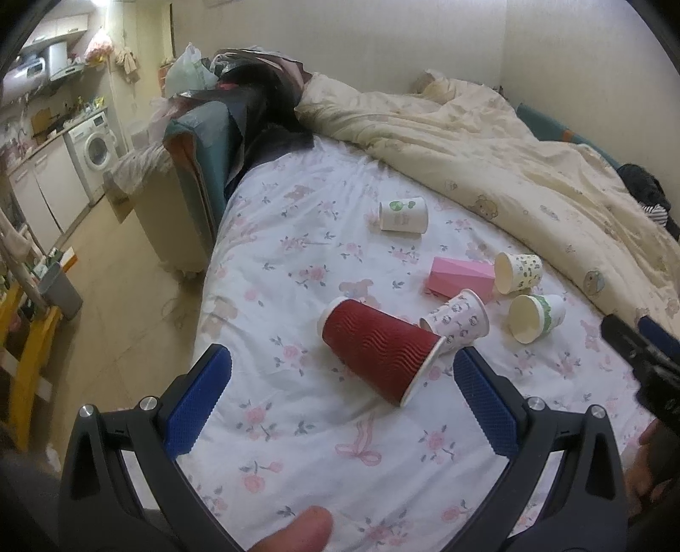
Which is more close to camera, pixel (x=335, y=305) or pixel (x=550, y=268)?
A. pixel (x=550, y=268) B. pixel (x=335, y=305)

B

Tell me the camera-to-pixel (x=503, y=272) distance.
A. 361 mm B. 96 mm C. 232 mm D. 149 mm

A

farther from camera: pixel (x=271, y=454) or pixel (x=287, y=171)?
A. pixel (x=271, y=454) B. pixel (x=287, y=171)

B

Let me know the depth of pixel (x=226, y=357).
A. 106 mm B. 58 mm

A

